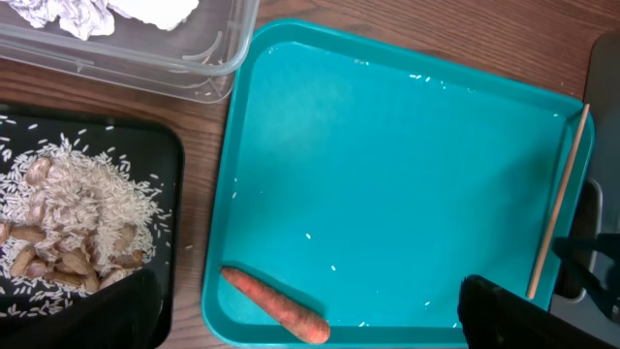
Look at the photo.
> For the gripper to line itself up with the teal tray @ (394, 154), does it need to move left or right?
right
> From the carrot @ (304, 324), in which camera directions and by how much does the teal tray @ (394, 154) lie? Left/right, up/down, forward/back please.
9.2 centimetres right, then 16.2 centimetres up, then 2.4 centimetres forward
